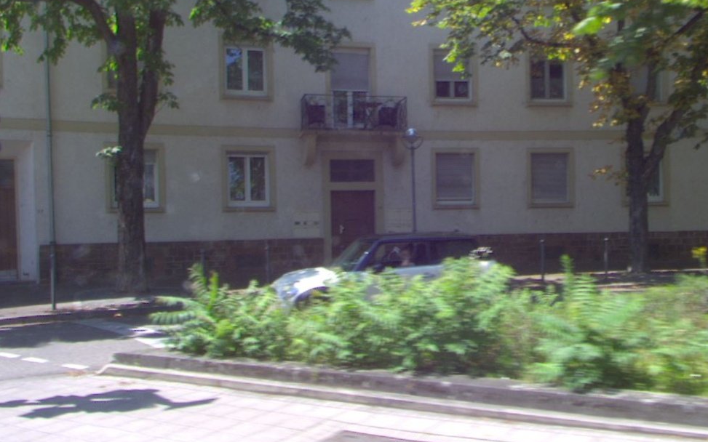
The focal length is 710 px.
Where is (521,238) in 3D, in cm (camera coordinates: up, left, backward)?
(-50, -518, -2175)

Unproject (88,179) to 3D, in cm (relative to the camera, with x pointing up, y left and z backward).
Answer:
(104, 688, -1925)

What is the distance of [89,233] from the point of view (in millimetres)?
19221

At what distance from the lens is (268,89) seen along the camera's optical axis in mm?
20903

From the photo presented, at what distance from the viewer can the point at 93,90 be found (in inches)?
761

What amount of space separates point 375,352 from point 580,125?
1734 centimetres

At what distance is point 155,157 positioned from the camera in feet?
65.5

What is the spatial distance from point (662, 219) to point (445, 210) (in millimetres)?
6851

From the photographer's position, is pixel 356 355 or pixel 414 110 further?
pixel 414 110

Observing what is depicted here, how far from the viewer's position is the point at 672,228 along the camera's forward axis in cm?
2165

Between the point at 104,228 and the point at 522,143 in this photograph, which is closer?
the point at 104,228

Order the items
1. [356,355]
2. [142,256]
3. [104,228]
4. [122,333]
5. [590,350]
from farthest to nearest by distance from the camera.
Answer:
[104,228] > [142,256] > [122,333] > [356,355] > [590,350]

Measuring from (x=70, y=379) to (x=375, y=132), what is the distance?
44.6 ft

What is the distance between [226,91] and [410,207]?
621 cm

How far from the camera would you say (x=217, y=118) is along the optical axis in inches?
801

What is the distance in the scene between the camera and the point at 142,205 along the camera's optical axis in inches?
643

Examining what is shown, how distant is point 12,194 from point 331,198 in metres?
8.40

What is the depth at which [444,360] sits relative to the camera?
6157 mm

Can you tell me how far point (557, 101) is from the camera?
2207cm

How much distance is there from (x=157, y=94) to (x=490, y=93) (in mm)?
10186

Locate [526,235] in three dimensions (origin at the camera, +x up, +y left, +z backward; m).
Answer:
(-0.43, -5.34, -21.75)

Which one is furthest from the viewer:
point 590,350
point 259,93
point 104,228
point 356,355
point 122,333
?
point 259,93

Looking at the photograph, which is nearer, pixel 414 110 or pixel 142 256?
pixel 142 256
